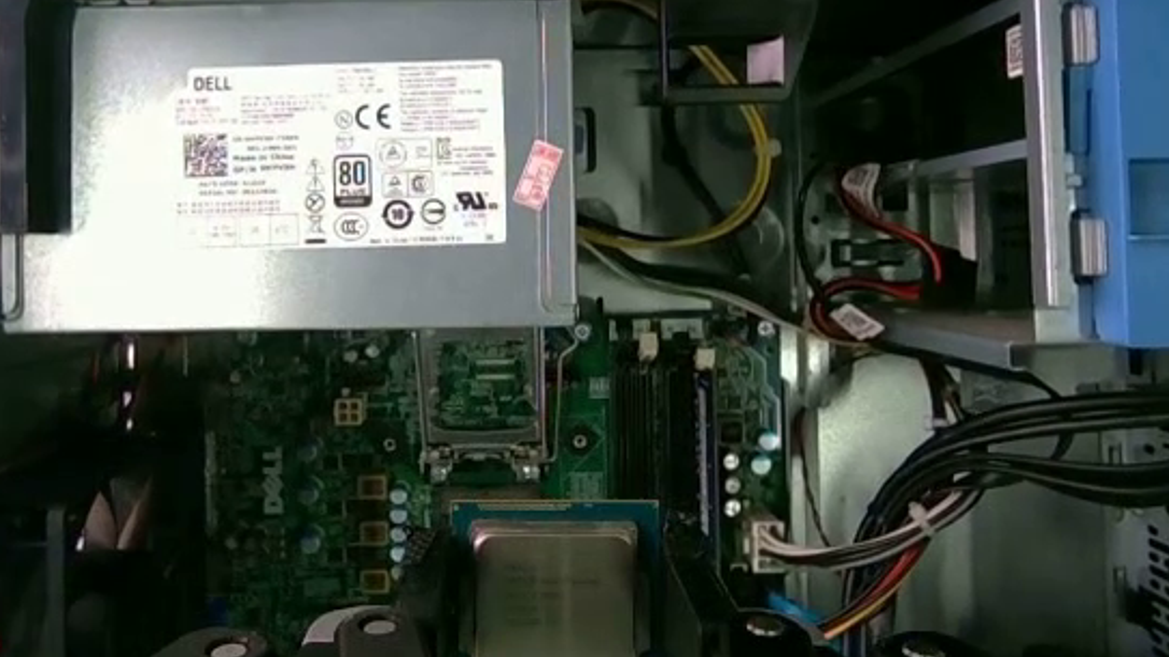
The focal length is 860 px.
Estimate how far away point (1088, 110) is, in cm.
19.3
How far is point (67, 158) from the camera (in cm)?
19.7
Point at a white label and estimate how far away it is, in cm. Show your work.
Pixel: (313, 154)
Endpoints: (180, 159), (505, 151)
Span in the image = √((505 - 180)² + (159 - 151)²) = 325 px
Real span ≈ 7.5 cm
Distance = focal length × real span / span in the image = 860 × 7.5 / 325 = 19.8 cm
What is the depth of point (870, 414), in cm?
34.7
